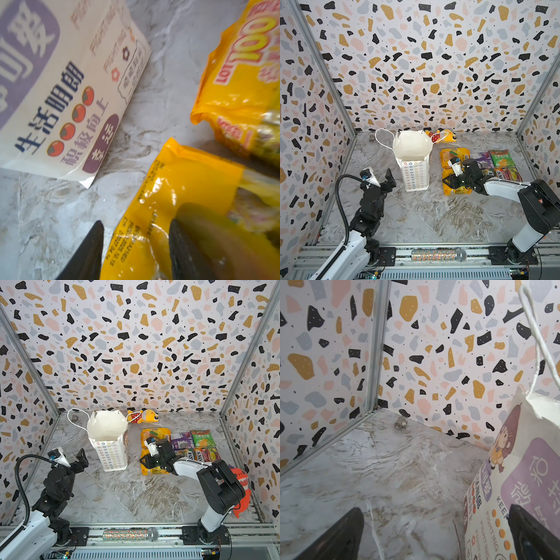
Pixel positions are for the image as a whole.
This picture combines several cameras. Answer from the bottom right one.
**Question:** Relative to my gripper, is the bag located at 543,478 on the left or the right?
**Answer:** right

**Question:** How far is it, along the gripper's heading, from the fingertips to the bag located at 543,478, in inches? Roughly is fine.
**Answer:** 2

